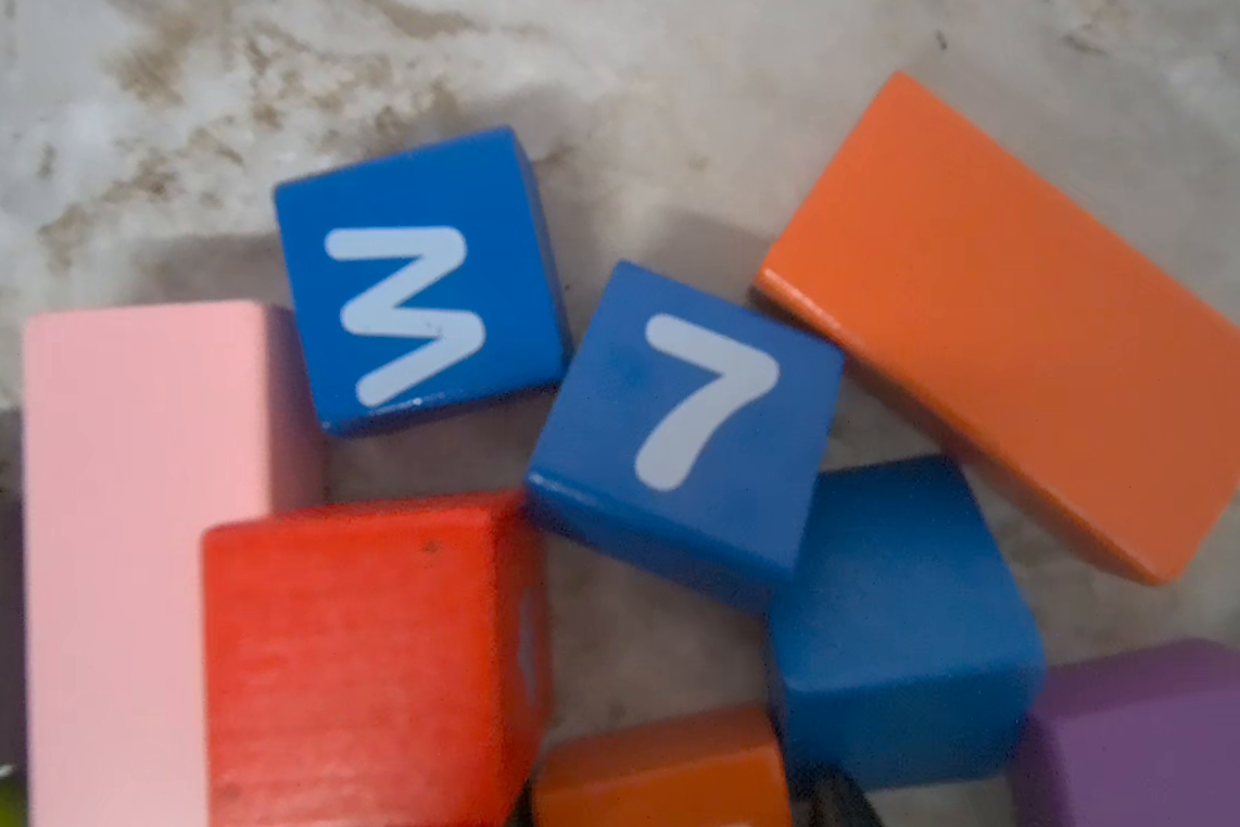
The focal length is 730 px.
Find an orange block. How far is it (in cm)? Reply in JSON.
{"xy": [1016, 328], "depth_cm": 8.6}
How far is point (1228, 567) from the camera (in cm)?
10.0
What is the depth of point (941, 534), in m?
0.089
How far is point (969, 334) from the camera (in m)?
0.086
